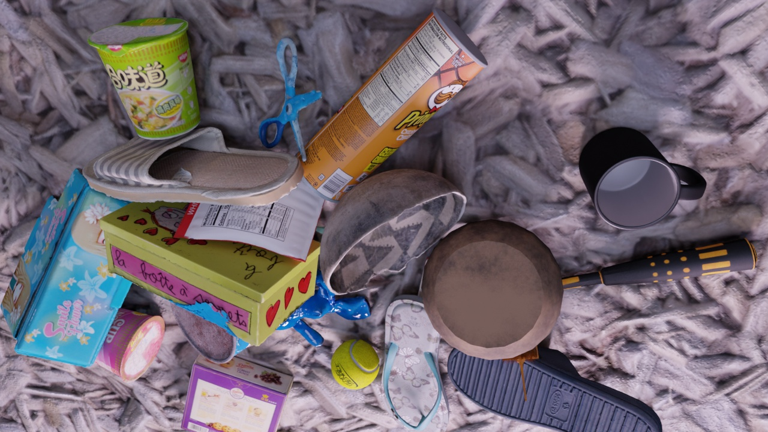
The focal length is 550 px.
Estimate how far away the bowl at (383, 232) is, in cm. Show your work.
Edges: (324, 283), (451, 183)
Actual size ≈ 17.7 cm
Size in pixels = √((451 − 324)² + (283 − 183)²) = 162 px
Distance = focal length × actual size ÷ size in pixels = 550 × 17.7 ÷ 162 = 60.1 cm
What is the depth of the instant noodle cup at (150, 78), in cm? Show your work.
Edges: (139, 18), (155, 139)
Actual size ≈ 13.1 cm
Size in pixels = √((155 − 139)² + (139 − 18)²) = 122 px
Distance = focal length × actual size ÷ size in pixels = 550 × 13.1 ÷ 122 = 59.1 cm
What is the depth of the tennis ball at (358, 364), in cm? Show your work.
Edges: (355, 339), (355, 389)
Actual size ≈ 6.8 cm
Size in pixels = 389 − 339 = 50 px
Distance = focal length × actual size ÷ size in pixels = 550 × 6.8 ÷ 50 = 74.8 cm
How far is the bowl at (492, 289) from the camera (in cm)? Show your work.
Edges: (420, 289), (563, 289)
Actual size ≈ 16.1 cm
Size in pixels = 563 − 420 = 143 px
Distance = focal length × actual size ÷ size in pixels = 550 × 16.1 ÷ 143 = 61.9 cm
